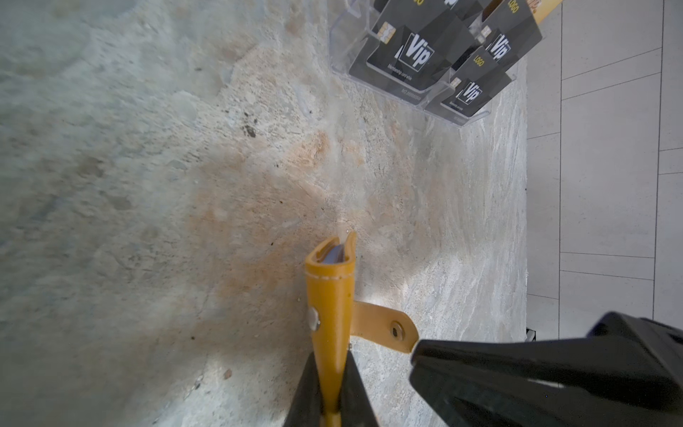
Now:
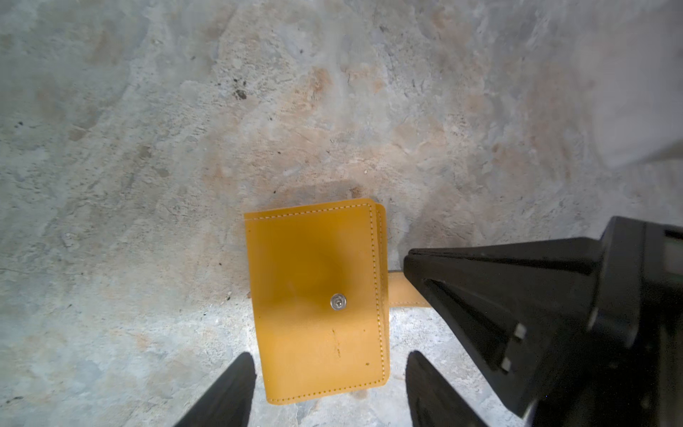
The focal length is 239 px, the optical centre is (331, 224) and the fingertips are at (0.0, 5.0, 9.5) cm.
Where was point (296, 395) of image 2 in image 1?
out of view
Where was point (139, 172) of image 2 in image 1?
[70, 196]
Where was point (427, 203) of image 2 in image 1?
[382, 261]
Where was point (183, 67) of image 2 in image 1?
[182, 74]
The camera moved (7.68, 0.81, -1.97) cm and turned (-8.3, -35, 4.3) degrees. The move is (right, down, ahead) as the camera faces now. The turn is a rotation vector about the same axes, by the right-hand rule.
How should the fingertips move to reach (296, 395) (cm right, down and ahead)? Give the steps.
Match in image 1: out of view, so can't triangulate
Depth by eye ≈ 13.8 cm
Right of the camera ≈ -2.0 cm
Down from the camera ≈ 9.2 cm
From the fingertips = (right, down, depth) − fingertips = (-2.0, 9.2, 13.8) − (0.0, 5.0, 9.5) = (-2.0, 4.2, 4.3) cm
Between the fingers? no
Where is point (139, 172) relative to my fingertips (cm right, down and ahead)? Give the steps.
Match in image 1: (70, 196)
Lens distortion: small
With the camera's turn undone = (70, 196) rotated by (8.3, 35, -4.3) degrees = (274, 183)
Parallax in x = 274 − 139 = 135 px
Pixels from centre = 274 − 331 = -57 px
Depth = (focal length × move right − pixels from centre × move ahead) / parallax = (239 × 7.68 − (-57) × (-1.97)) / 135 = (1835.52 − 112.29) / 135 = 1723.23 / 135 = 12.8 cm
Right of the camera ≈ -10.3 cm
Down from the camera ≈ -2.6 cm
From the fingertips = (right, down, depth) − fingertips = (-10.3, -2.6, 12.8) − (0.0, 5.0, 9.5) = (-10.3, -7.6, 3.3) cm
Between the fingers? no
